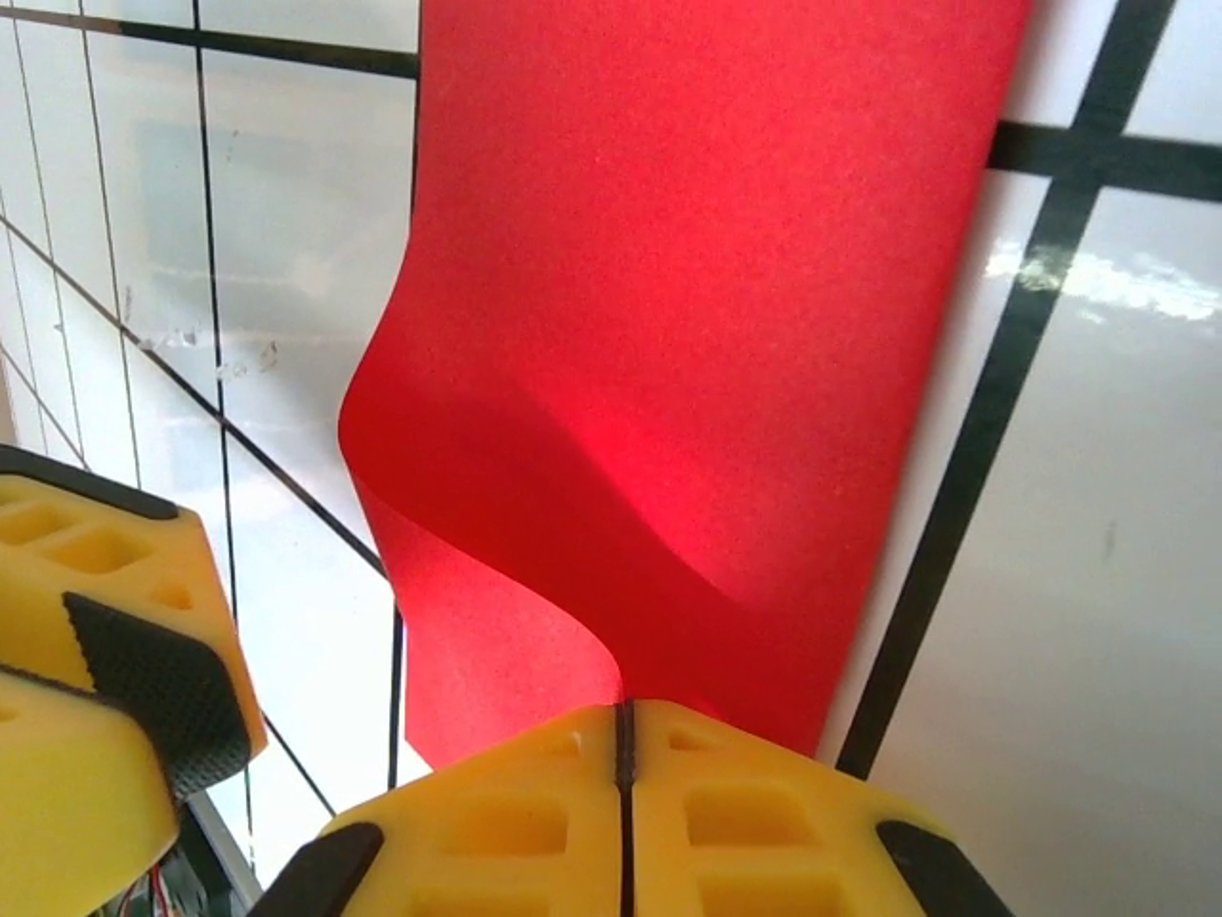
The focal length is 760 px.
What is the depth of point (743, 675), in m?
0.097
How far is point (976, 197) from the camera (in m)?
0.068
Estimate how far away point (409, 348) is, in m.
0.135
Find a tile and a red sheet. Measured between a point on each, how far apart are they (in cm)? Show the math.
Tile: pixel (308, 258), depth ~ 16.3 cm
Red sheet: pixel (631, 409), depth ~ 10.2 cm
Difference in the image plane ~ 7.8 cm
Depth difference = 16.3 - 10.2 = 6.1 cm
Total distance = sqrt(difference in the image plane**2 + depth difference**2) = sqrt(7.8**2 + 6.1**2) = 9.9 cm
